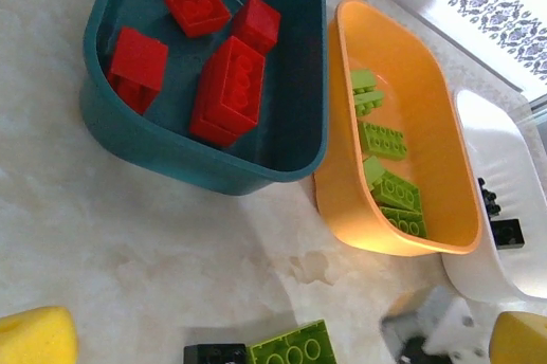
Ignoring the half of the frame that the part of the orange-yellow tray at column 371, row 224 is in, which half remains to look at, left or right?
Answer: left
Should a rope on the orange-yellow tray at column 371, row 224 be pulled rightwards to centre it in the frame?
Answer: no
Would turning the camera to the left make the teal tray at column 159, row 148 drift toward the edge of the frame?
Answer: no
